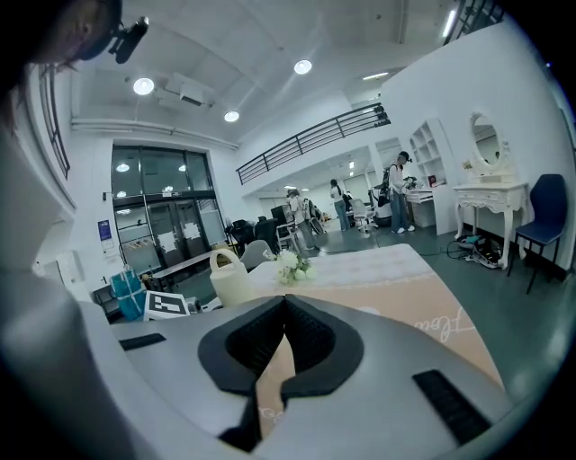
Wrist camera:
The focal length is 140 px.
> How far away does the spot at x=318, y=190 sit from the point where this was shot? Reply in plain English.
The z-distance from the camera to the spot at x=318, y=190 is 715 centimetres.
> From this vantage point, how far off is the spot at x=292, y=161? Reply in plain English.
The camera's distance to the spot at x=292, y=161 comes out to 460 centimetres.
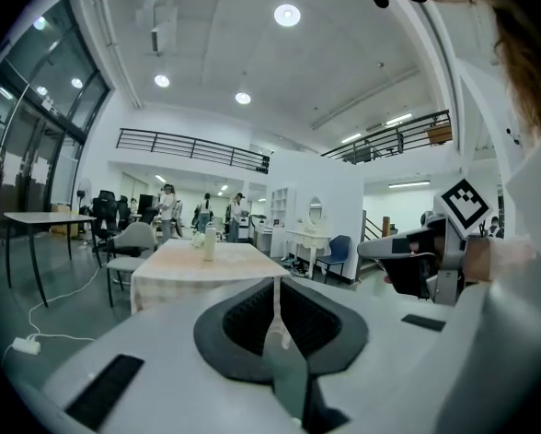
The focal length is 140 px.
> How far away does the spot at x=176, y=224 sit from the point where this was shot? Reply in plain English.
The z-distance from the camera to the spot at x=176, y=224 is 300 centimetres.
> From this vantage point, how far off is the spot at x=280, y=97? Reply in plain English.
The camera's distance to the spot at x=280, y=97 comes out to 460 centimetres.
